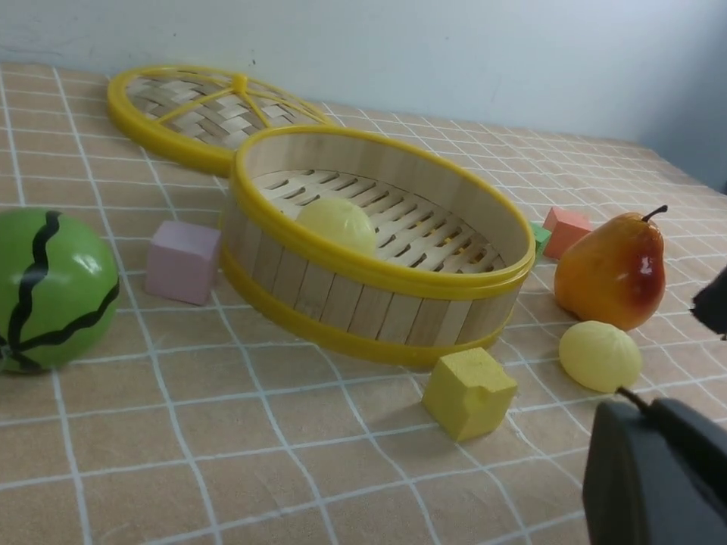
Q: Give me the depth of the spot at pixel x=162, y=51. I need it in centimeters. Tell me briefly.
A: Maybe 71.7 centimeters.
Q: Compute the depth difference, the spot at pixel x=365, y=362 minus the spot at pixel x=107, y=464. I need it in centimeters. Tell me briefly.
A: Depth difference is 11.7 centimeters.
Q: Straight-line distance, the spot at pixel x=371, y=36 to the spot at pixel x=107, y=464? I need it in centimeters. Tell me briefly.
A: About 64.3 centimeters.
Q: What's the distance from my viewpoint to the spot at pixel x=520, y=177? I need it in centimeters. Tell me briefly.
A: Estimated at 81.2 centimeters.
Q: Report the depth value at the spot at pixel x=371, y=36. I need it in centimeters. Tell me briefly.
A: It's roughly 81.7 centimeters from the lens.
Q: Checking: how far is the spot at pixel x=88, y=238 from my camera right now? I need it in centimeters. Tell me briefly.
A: It's 32.4 centimeters away.
